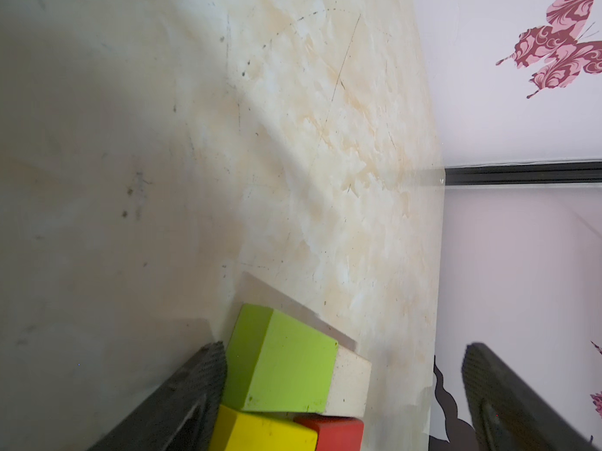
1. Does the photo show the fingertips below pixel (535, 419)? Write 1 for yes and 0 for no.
0
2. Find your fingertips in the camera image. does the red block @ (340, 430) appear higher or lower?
Lower
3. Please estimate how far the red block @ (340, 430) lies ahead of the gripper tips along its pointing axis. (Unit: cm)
1.8 centimeters
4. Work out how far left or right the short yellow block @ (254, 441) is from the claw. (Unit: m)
Left: 0.027 meters
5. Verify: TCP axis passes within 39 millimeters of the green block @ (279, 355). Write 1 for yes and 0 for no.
1
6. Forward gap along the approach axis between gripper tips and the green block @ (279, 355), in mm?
6 millimeters
